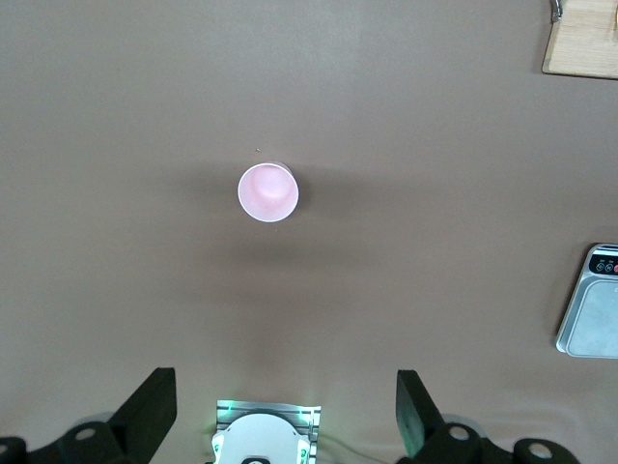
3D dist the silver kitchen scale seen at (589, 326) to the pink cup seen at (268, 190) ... 56.9 cm.
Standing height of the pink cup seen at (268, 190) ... 6.7 cm.
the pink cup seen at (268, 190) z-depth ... 55.5 cm.
